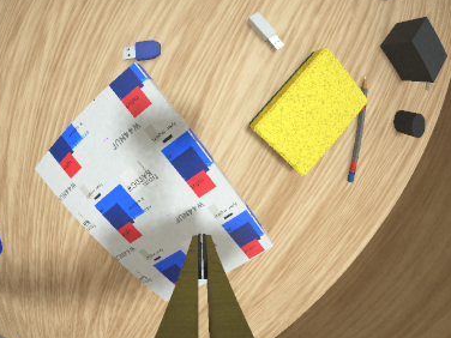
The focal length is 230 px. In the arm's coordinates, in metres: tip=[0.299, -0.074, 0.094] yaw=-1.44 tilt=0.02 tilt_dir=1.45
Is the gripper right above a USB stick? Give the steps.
USB stick: pixel (142, 50)
Spot straight below the gripper: (202, 205)
Gap right in the picture ≈ -0.049 m
Gap up in the picture ≈ 0.137 m
Picture right, in the arm's axes = (cos(yaw), sin(yaw)) = (cos(-1.44), sin(-1.44)) = (0.130, -0.991)
Picture up, in the arm's axes = (-sin(yaw), cos(yaw)) = (0.991, 0.130)
Move = gap right × picture right + gap up × picture up = -0.049 × (0.130, -0.991) + 0.137 × (0.991, 0.130) = (0.129, 0.066) m
Goal = tip + move = (0.299, -0.074) + (0.129, 0.066) = (0.428, -0.008) m
Length of the move = √(0.129² + 0.066²) = 0.145 m
Lined up (within 0.02 m)? 0.145 ≥ 0.02, so no
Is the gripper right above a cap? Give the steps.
Cap: pixel (409, 124)
Spot straight below the gripper: (202, 205)
Gap right in the picture ≈ 0.218 m
Gap up in the picture ≈ 0.088 m
Picture right, in the arm's axes = (cos(yaw), sin(yaw)) = (cos(-1.44), sin(-1.44)) = (0.130, -0.991)
Picture up, in the arm's axes = (-sin(yaw), cos(yaw)) = (0.991, 0.130)
Move = gap right × picture right + gap up × picture up = 0.218 × (0.130, -0.991) + 0.088 × (0.991, 0.130) = (0.116, -0.205) m
Goal = tip + move = (0.299, -0.074) + (0.116, -0.205) = (0.415, -0.279) m
Length of the move = √(0.116² + (-0.205)²) = 0.236 m
Lined up (within 0.02 m)? 0.236 ≥ 0.02, so no
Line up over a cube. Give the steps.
Cube: pixel (413, 52)
Spot straight below the gripper: (202, 205)
Gap right in the picture ≈ 0.200 m
Gap up in the picture ≈ 0.161 m
Picture right, in the arm's axes = (cos(yaw), sin(yaw)) = (cos(-1.44), sin(-1.44)) = (0.130, -0.991)
Picture up, in the arm's axes = (-sin(yaw), cos(yaw)) = (0.991, 0.130)
Move = gap right × picture right + gap up × picture up = 0.200 × (0.130, -0.991) + 0.161 × (0.991, 0.130) = (0.186, -0.177) m
Goal = tip + move = (0.299, -0.074) + (0.186, -0.177) = (0.485, -0.251) m
Length of the move = √(0.186² + (-0.177)²) = 0.257 m
Lined up already (within 0.02 m)? 0.257 ≥ 0.02, so no
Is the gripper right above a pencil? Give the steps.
Pencil: pixel (358, 137)
Spot straight below the gripper: (202, 205)
Gap right in the picture ≈ 0.160 m
Gap up in the picture ≈ 0.065 m
Picture right, in the arm's axes = (cos(yaw), sin(yaw)) = (cos(-1.44), sin(-1.44)) = (0.130, -0.991)
Picture up, in the arm's axes = (-sin(yaw), cos(yaw)) = (0.991, 0.130)
Move = gap right × picture right + gap up × picture up = 0.160 × (0.130, -0.991) + 0.065 × (0.991, 0.130) = (0.085, -0.150) m
Goal = tip + move = (0.299, -0.074) + (0.085, -0.150) = (0.384, -0.224) m
Length of the move = √(0.085² + (-0.150)²) = 0.172 m
Lined up (within 0.02 m)? 0.172 ≥ 0.02, so no
